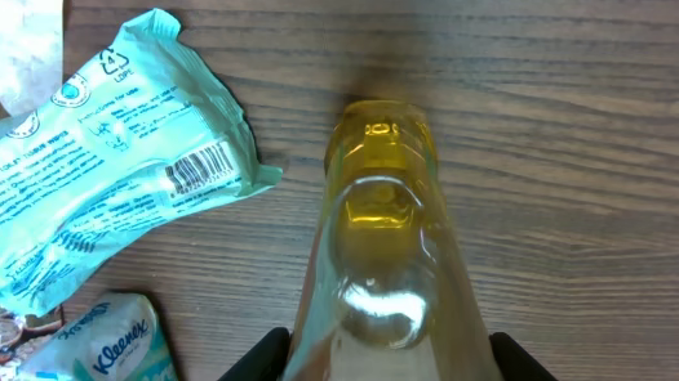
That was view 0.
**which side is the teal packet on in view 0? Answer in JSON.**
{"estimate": "left"}

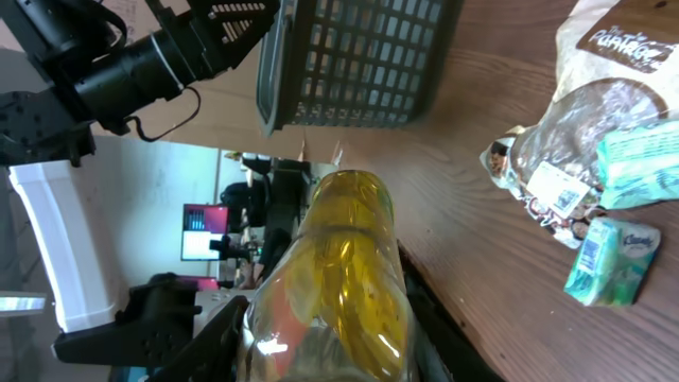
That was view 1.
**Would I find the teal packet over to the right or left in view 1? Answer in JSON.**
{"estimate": "right"}

